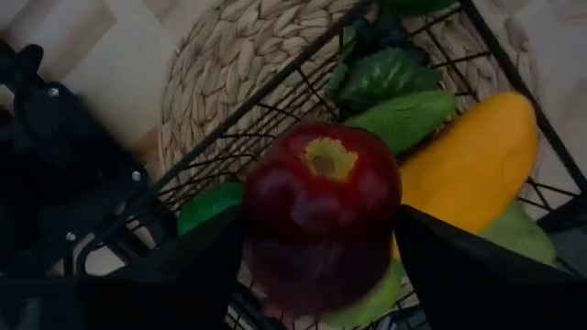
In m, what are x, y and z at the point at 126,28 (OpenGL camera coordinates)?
(-0.163, 0.134, -0.283)

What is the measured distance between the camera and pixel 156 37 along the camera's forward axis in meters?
0.284

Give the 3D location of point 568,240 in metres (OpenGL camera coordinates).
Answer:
(0.293, -0.078, -0.316)

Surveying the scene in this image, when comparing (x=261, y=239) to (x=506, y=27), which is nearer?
(x=261, y=239)

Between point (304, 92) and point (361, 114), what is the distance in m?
0.124

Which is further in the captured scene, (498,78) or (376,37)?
(498,78)

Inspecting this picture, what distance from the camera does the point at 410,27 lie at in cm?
26.1

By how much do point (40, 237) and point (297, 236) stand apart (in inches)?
13.98

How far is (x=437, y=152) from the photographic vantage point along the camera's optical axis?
16.0cm

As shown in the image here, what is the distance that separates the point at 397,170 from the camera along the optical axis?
0.107 metres

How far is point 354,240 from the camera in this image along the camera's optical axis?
0.096 metres

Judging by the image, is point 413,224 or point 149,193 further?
point 149,193

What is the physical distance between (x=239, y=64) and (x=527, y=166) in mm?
233

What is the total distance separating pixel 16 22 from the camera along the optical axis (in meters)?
0.286

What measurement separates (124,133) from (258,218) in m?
0.272

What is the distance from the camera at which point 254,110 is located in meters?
0.287

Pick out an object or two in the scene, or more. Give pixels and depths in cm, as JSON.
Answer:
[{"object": "red apple", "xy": [320, 215], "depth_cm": 9.2}]

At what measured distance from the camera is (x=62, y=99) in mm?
279
